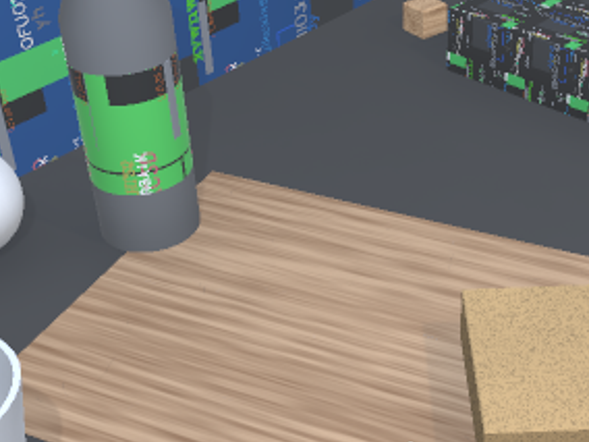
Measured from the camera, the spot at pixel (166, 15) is 585 millimeters away.
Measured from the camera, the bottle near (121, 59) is 577 millimeters away.
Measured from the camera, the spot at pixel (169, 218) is 638 millimeters away.
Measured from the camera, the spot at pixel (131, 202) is 627 millimeters away.
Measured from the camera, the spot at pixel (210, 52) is 992 millimeters away.
